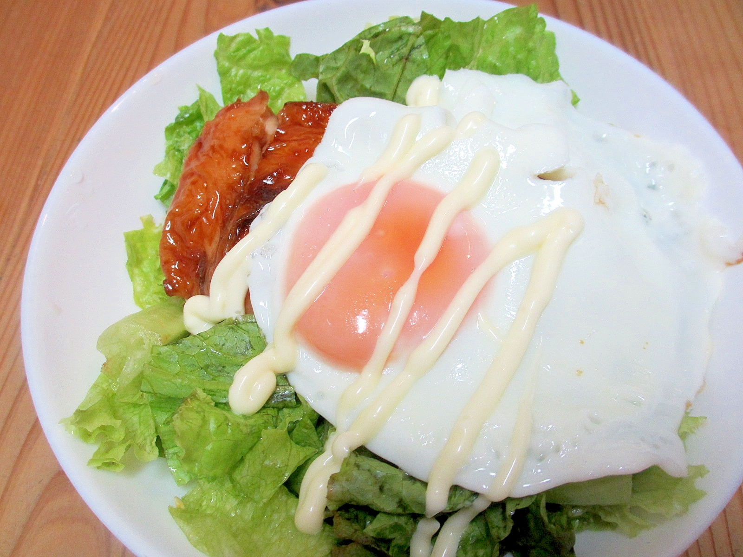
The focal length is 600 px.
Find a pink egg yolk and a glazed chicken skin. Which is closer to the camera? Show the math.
Pink egg yolk: at (380, 271), depth ~ 12.8 cm
Glazed chicken skin: at (232, 184), depth ~ 16.1 cm
Compare the depths: 12.8 < 16.1
Answer: pink egg yolk
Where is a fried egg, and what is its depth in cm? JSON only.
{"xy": [590, 311], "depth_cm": 12.8}
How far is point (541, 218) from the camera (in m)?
0.132
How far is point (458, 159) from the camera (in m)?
0.139
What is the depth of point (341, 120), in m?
0.148
